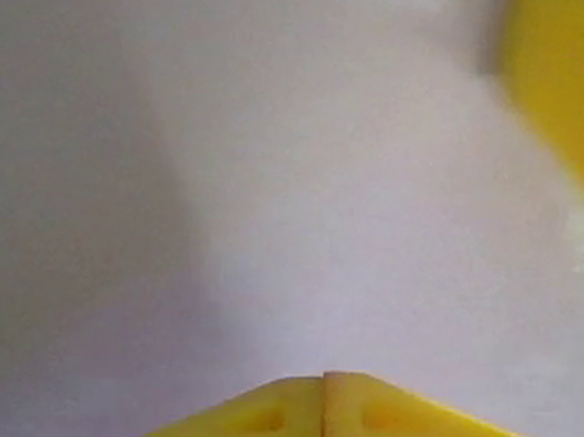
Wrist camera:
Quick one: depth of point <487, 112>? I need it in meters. approx. 0.120m
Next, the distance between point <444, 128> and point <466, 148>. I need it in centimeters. approx. 0.8cm
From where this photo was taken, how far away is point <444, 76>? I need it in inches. approx. 4.3in
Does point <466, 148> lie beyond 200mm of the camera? no
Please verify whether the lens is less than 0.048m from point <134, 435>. no
